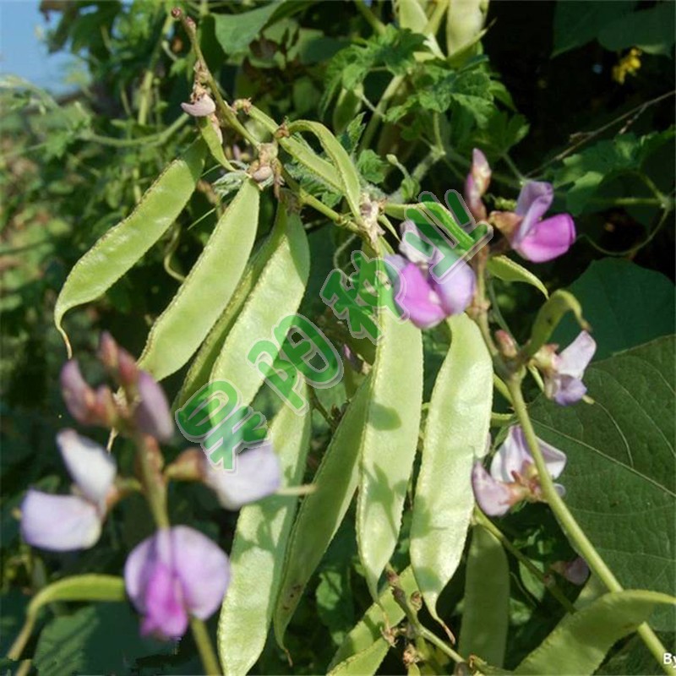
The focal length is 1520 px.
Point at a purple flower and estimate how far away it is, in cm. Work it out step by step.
Position in the image: (71, 509)
Edges: (46, 548), (97, 444)
Apparent span = √((97 − 46)² + (548 − 444)²) = 116 px
Physical span ≈ 2.3 cm
Distance = focal length × physical span ÷ apparent span = 1520 × 2.3 ÷ 116 = 30.1 cm
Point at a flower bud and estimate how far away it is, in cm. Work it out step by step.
Position in the image: (153, 409)
Edges: (142, 371), (161, 440)
Apparent span = √((161 − 142)² + (440 − 371)²) = 72 px
Physical span ≈ 1.4 cm
Distance = focal length × physical span ÷ apparent span = 1520 × 1.4 ÷ 72 = 29.6 cm
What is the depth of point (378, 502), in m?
0.416
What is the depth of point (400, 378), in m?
0.428
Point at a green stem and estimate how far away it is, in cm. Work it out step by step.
Position in the image: (570, 520)
Edges: (507, 383), (664, 672)
Apparent span = √((664 − 507)² + (672 − 383)²) = 329 px
Physical span ≈ 8.0 cm
Distance = focal length × physical span ÷ apparent span = 1520 × 8.0 ÷ 329 = 37.0 cm
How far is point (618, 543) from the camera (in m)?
0.486
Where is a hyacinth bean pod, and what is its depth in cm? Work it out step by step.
Position in the image: (451, 459)
Edges: (433, 616), (471, 322)
Apparent span = √((471 − 433)² + (616 − 322)²) = 296 px
Physical span ≈ 8.2 cm
Distance = focal length × physical span ÷ apparent span = 1520 × 8.2 ÷ 296 = 42.1 cm
